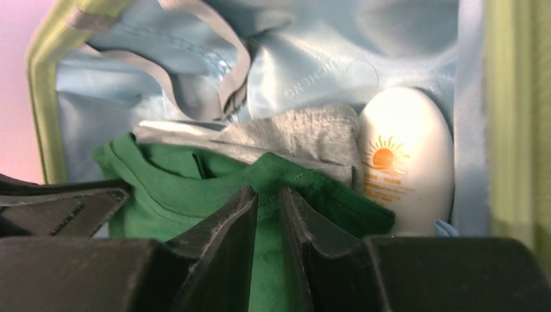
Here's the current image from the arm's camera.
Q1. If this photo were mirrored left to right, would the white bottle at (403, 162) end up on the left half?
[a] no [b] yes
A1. b

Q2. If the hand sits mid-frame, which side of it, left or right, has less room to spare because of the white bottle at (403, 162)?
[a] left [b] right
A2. b

